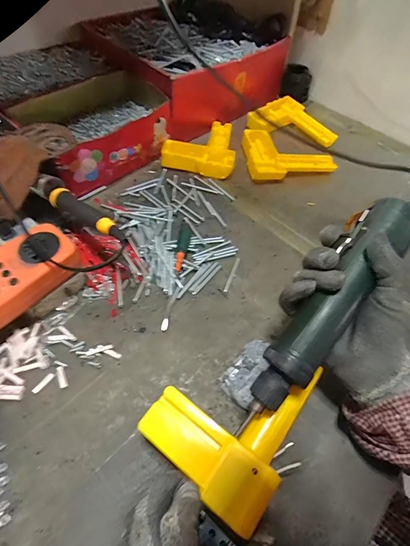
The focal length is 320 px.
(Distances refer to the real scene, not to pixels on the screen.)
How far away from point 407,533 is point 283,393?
30.8cm

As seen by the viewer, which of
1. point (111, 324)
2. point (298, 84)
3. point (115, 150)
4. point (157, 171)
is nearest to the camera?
point (111, 324)

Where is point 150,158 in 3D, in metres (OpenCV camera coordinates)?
(-0.090, -0.189, 0.525)

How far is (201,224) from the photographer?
45.1 cm

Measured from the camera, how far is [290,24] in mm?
575

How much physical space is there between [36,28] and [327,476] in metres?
1.350

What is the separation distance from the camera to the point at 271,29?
59.2 cm

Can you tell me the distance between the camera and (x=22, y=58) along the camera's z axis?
52.9 cm

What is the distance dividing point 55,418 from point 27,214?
250 millimetres

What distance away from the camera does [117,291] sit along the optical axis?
38.2 cm

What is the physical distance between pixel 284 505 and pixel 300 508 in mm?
13

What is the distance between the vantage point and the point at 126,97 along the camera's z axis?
555mm

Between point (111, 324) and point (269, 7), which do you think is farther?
point (269, 7)

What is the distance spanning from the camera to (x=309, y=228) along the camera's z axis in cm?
45.7

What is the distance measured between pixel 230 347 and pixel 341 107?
23.45 inches

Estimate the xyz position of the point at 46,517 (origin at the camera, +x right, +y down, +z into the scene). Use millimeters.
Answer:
(-129, 200, 262)

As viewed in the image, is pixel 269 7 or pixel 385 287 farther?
pixel 269 7

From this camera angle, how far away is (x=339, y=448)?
302 millimetres

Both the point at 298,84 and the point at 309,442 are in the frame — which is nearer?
the point at 309,442

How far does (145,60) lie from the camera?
0.495 metres

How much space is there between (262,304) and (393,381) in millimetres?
159

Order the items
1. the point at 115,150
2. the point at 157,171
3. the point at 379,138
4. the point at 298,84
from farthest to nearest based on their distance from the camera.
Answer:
the point at 298,84, the point at 379,138, the point at 157,171, the point at 115,150

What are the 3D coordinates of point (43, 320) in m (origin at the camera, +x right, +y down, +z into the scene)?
(-0.179, 0.052, 0.353)
